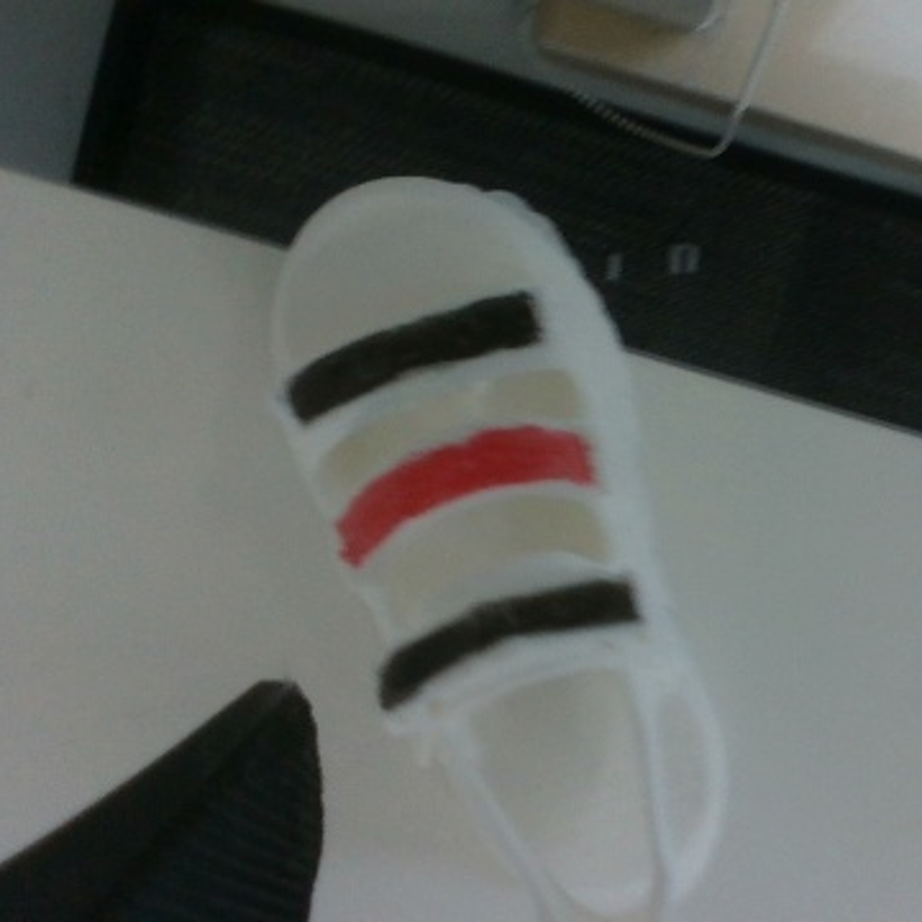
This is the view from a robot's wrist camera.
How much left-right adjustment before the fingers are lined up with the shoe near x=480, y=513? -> 2.5 cm to the left
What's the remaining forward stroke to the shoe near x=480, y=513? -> 6.0 cm
